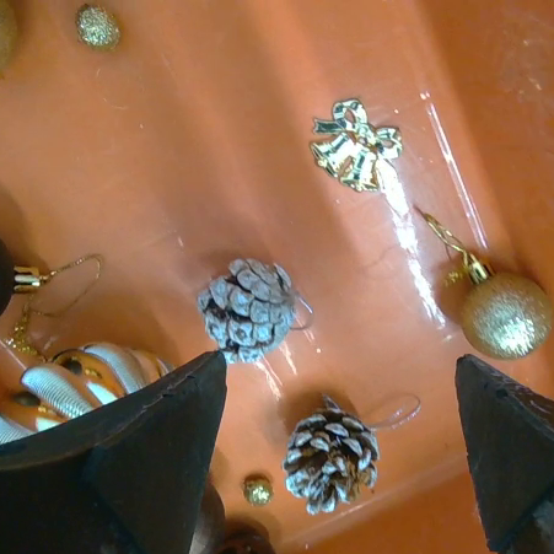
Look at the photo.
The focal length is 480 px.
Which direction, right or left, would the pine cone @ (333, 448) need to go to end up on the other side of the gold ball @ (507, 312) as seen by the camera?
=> right
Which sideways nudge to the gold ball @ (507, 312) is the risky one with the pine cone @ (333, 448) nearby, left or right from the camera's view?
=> left
